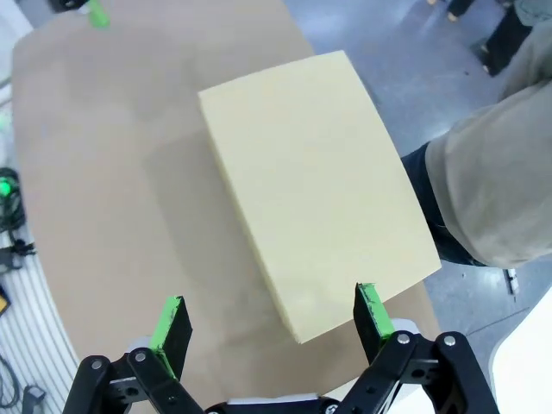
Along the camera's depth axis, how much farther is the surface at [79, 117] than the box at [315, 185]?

9.5 centimetres

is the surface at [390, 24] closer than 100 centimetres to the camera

No

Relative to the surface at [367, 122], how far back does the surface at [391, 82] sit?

119.1 centimetres

